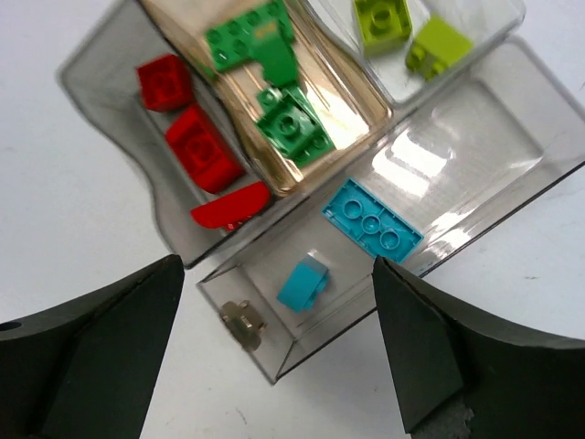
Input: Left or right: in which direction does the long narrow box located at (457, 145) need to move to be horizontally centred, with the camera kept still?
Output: Left
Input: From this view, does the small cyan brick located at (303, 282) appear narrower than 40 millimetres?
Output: Yes
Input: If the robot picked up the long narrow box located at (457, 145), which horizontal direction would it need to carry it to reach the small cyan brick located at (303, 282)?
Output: Left
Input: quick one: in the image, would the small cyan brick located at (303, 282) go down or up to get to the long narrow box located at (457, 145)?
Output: Up
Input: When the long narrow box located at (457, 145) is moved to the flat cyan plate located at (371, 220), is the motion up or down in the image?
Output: Down
